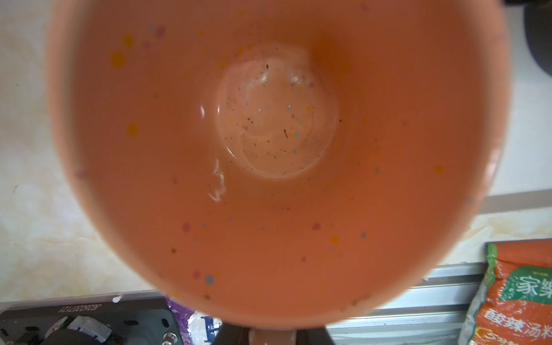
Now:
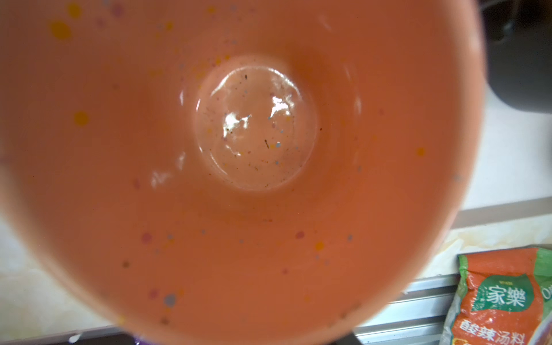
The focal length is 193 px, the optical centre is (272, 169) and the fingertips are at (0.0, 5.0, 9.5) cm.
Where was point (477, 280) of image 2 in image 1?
[507, 269]
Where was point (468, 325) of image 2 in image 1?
[494, 314]
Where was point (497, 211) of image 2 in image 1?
[535, 197]
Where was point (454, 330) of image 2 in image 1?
[478, 318]
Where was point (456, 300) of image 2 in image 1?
[481, 289]
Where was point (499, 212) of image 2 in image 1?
[538, 198]
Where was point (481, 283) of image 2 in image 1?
[511, 272]
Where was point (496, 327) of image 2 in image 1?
[525, 318]
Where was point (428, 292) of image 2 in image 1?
[450, 279]
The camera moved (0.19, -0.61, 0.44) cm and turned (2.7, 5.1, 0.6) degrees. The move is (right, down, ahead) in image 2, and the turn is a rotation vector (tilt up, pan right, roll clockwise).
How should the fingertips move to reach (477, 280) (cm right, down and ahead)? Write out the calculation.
Same point in image 1: (507, 269)
Lens distortion: small, but non-square pixels can throw off triangulation
Depth ≈ 15.1 cm
Right of the camera ≈ 16.1 cm
Down from the camera ≈ 8.2 cm
From the fingertips = (right, down, depth) - fingertips = (16.1, 8.2, 15.1) - (0.0, 5.0, 9.5) = (16.1, 3.2, 5.6) cm
Between the fingers? no
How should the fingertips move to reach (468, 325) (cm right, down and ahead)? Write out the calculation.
Same point in image 1: (494, 314)
Lens distortion: small, but non-square pixels can throw off triangulation
Depth ≈ 15.5 cm
Right of the camera ≈ 15.8 cm
Down from the camera ≈ 11.8 cm
From the fingertips = (right, down, depth) - fingertips = (15.8, 11.8, 15.5) - (0.0, 5.0, 9.5) = (15.8, 6.8, 6.0) cm
Between the fingers? no
